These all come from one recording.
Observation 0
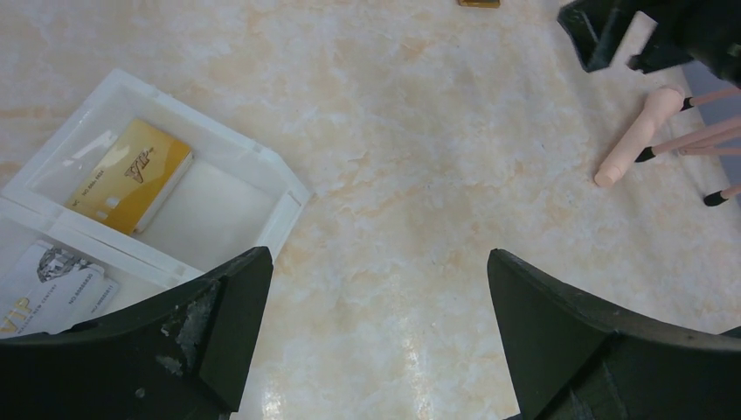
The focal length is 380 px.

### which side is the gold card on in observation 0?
left

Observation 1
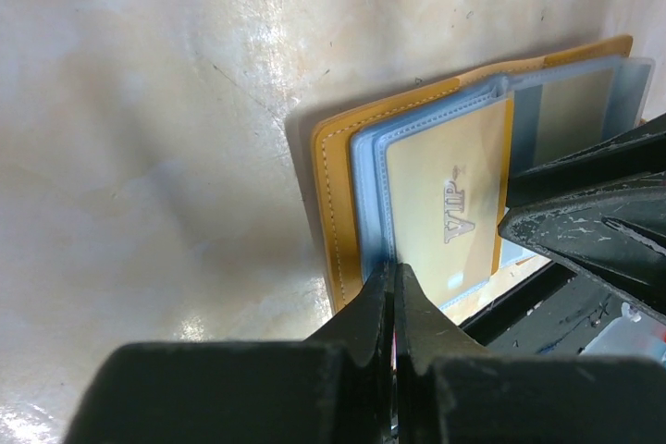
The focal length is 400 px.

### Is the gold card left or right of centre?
right

